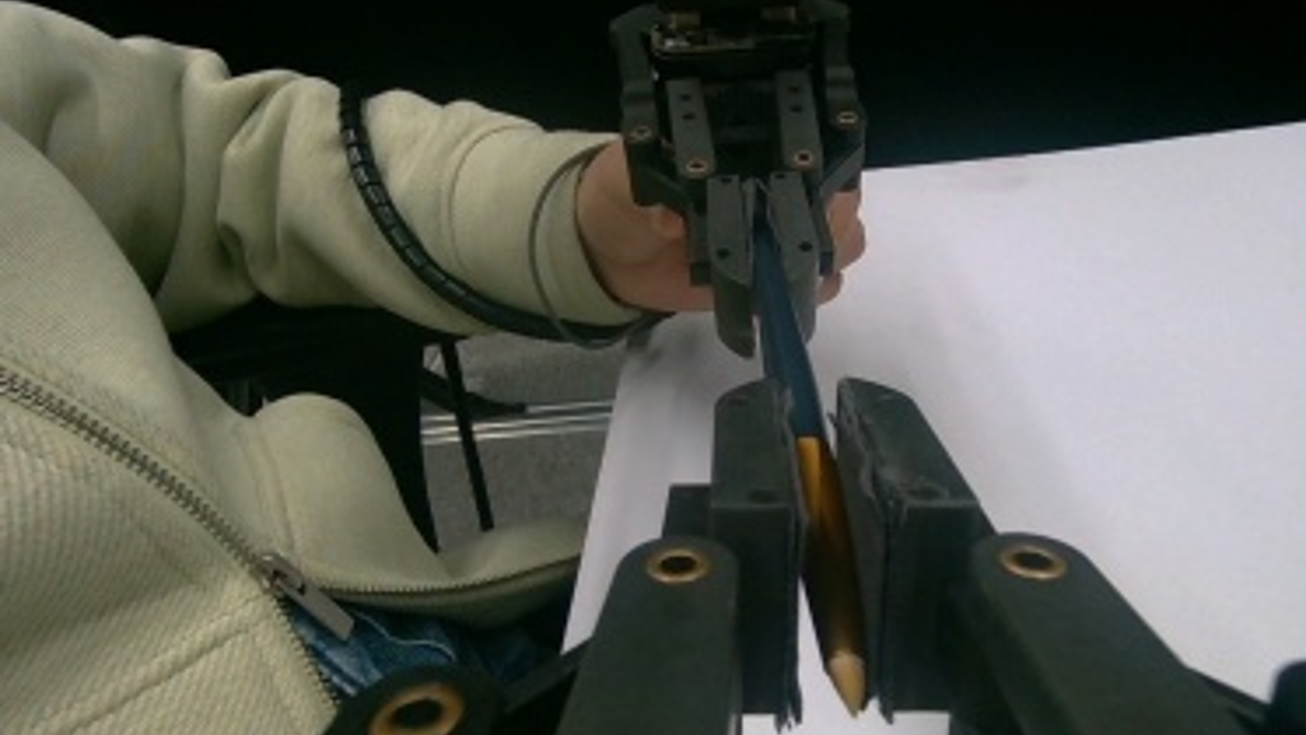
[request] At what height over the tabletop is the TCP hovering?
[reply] approx. 12.5 cm
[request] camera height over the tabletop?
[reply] approx. 19.9 cm
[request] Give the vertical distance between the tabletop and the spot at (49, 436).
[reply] approx. 10.5 cm
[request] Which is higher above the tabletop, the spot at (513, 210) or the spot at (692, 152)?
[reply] the spot at (692, 152)
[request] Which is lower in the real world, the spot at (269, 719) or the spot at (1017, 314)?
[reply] the spot at (1017, 314)
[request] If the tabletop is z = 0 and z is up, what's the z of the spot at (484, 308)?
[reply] approx. 3.5 cm
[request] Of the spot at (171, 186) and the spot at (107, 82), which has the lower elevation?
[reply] the spot at (171, 186)
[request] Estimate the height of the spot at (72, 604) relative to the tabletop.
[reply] approx. 7.6 cm
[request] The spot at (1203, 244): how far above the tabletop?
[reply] approx. 0.0 cm
